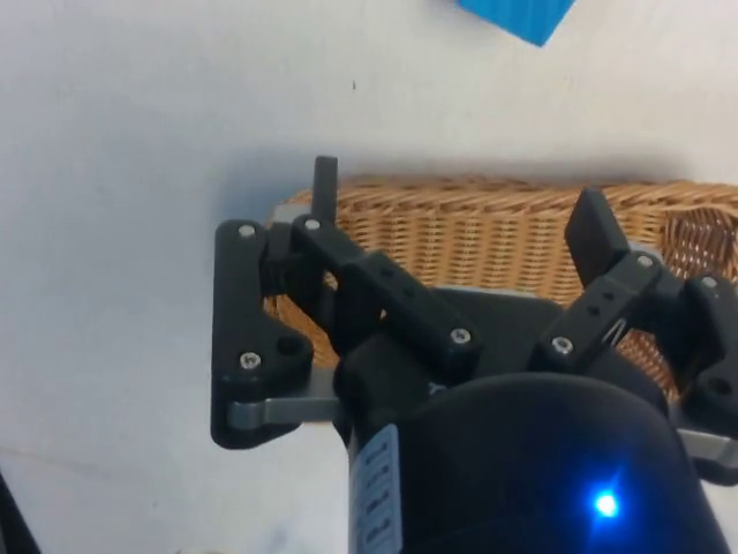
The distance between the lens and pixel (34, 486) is 630 mm.
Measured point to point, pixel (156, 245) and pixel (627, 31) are 312 mm apart.
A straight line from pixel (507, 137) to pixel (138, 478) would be 442 mm long.
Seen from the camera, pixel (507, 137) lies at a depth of 426 mm.
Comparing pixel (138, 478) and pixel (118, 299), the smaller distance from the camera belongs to pixel (118, 299).
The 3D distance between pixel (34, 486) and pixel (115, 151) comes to 366 mm.
